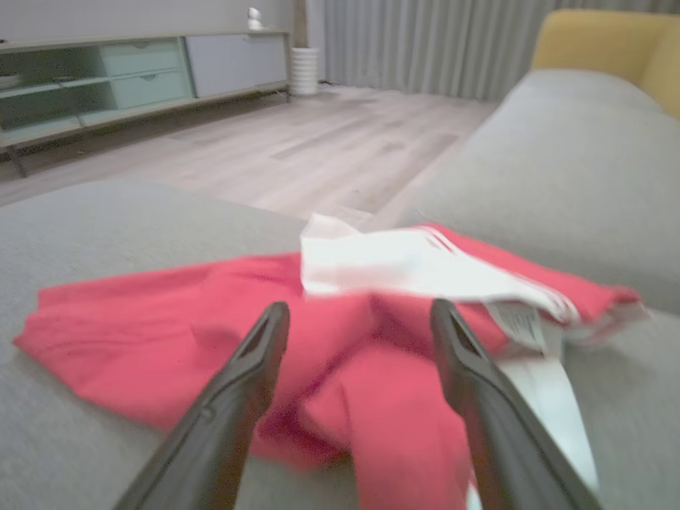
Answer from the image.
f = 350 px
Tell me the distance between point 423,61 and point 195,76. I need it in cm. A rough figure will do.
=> 208 centimeters
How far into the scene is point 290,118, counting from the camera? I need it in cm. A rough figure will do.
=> 246 centimeters
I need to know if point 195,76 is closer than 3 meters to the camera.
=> yes
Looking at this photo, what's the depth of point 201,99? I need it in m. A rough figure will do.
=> 2.22 meters
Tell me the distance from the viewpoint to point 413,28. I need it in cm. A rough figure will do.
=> 318 centimeters
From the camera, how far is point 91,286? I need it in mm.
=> 239 millimeters
